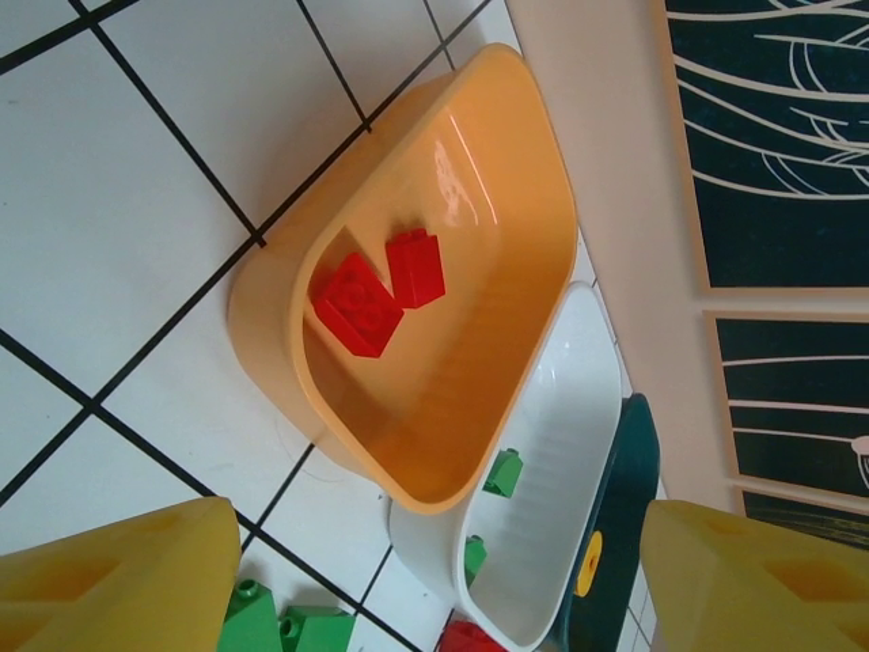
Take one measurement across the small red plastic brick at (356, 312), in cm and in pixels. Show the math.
Physical size ≈ 3.6 cm
Edge pixels: (334, 333), (384, 287)
Size in the image = √((384 − 334)² + (333 − 287)²) = 68 px
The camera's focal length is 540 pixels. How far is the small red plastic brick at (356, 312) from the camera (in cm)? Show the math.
Depth = focal length × physical size ÷ size in the image = 540 × 3.6 ÷ 68 = 28.6 cm
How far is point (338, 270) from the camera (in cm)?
26.2
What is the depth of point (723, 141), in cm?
41.8
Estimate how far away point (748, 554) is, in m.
0.070
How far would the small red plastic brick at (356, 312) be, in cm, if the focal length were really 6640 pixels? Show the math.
Depth = focal length × physical size ÷ size in the image = 6640 × 3.6 ÷ 68 = 351.5 cm
